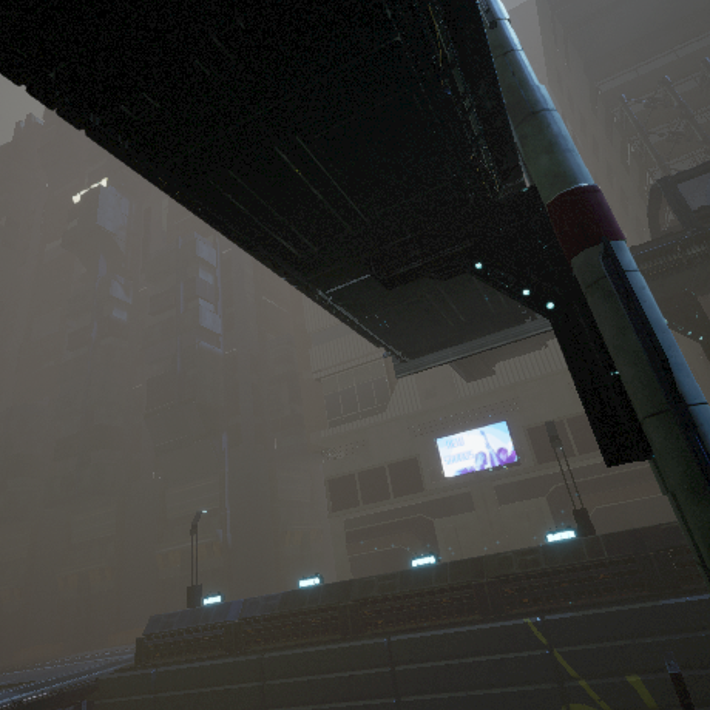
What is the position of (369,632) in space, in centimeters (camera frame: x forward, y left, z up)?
(2211, -62, -1139)

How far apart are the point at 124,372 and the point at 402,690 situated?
43.8m

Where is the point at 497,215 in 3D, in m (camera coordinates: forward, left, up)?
(9.00, -2.68, 2.66)

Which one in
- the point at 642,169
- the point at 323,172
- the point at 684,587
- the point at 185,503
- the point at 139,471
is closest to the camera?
the point at 323,172

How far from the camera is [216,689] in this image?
919 inches

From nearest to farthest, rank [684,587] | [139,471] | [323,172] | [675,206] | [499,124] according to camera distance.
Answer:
1. [323,172]
2. [499,124]
3. [684,587]
4. [675,206]
5. [139,471]

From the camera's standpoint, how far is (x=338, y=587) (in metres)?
23.2

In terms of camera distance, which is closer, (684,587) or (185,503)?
(684,587)

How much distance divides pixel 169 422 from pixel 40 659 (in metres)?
21.9

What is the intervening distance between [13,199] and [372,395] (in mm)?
68219

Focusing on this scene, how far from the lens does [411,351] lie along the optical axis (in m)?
15.7

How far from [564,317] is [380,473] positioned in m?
32.1

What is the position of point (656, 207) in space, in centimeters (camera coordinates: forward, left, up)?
(2406, -1516, 750)

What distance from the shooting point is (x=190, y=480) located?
152ft

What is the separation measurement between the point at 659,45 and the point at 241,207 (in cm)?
4119

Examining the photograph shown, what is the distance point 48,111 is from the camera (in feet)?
244

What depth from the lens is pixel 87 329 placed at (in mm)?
54381

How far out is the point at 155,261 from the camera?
2053 inches

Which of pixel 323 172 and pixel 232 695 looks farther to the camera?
pixel 232 695

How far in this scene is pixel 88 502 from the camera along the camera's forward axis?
49265mm

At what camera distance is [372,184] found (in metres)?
8.19

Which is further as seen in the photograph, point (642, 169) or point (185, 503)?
point (185, 503)

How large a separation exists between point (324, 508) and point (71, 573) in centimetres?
2374
